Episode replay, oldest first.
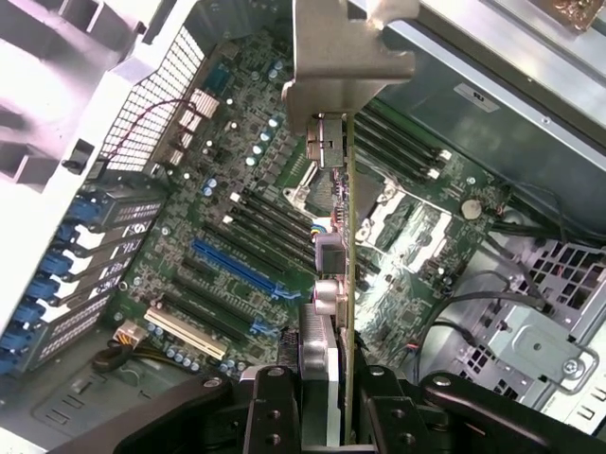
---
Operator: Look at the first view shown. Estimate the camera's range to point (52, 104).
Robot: approximately 35.9 cm
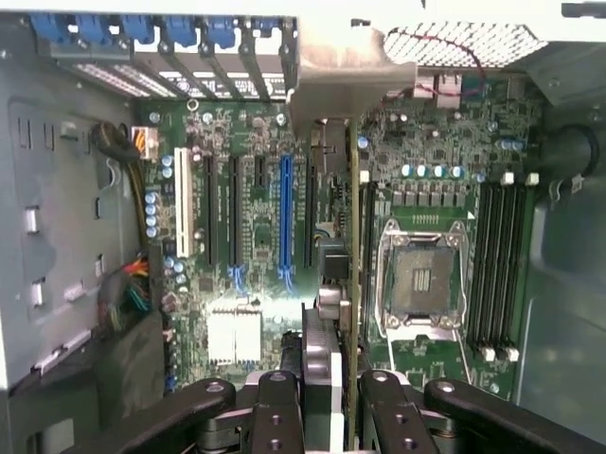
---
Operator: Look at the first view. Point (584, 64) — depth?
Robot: approximately 36.1 cm
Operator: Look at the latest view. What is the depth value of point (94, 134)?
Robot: approximately 23.6 cm
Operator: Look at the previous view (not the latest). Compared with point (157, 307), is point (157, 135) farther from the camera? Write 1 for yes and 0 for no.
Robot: 0
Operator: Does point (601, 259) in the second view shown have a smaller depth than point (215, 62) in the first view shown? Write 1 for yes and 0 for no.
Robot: 1
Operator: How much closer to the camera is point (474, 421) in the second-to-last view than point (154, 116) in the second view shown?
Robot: 20.1 cm
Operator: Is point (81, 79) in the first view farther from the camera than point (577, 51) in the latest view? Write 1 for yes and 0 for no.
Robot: 1
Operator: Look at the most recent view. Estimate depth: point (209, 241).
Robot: approximately 30.4 cm
